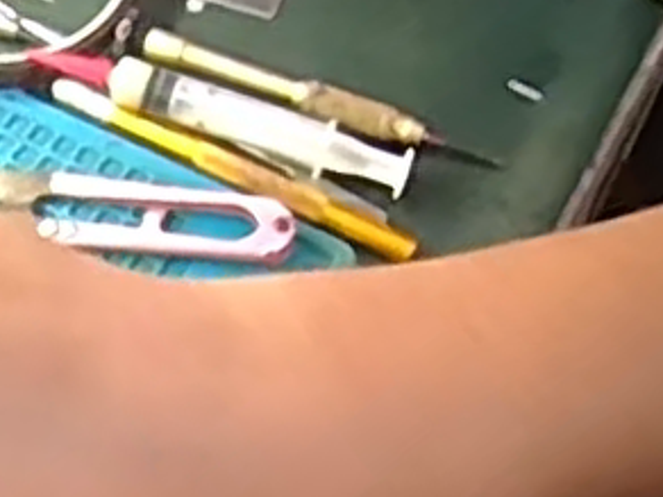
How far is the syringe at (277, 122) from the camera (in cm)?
40.3
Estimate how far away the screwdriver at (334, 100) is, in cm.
41.4
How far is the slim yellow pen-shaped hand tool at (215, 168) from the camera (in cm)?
39.6
